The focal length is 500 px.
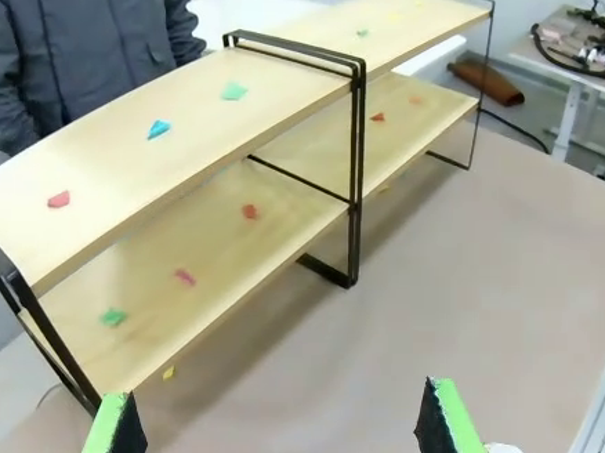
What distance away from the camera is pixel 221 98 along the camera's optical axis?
516 millimetres

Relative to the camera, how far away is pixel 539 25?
200.4 centimetres

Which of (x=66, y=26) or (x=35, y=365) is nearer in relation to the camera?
(x=66, y=26)

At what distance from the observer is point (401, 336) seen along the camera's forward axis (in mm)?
693

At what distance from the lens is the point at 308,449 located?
567mm

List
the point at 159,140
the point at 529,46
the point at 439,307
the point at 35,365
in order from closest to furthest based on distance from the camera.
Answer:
the point at 159,140 → the point at 439,307 → the point at 35,365 → the point at 529,46

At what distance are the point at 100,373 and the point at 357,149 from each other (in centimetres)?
38.7

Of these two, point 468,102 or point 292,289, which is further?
point 468,102

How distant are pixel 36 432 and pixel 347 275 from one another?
510 mm

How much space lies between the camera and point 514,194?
3.064 ft

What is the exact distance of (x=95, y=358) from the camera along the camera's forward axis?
0.483 m

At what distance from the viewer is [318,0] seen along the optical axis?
86.64 inches

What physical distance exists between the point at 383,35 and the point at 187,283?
0.422 meters

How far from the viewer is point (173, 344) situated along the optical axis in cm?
49.7

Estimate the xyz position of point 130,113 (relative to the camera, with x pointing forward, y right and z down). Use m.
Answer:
(0.503, -0.180, -0.122)

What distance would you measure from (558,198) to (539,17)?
9.576 ft

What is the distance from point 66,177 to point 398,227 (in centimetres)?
58.7

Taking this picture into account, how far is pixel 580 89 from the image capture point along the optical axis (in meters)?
1.788

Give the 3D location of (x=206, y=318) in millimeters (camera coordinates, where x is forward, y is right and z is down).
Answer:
(523, -103, 97)

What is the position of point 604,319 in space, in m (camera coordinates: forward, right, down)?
(0.695, 0.485, 0.138)

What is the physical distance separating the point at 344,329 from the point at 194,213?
0.877 ft

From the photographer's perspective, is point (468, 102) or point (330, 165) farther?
point (468, 102)

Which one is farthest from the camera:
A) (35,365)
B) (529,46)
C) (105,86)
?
(529,46)
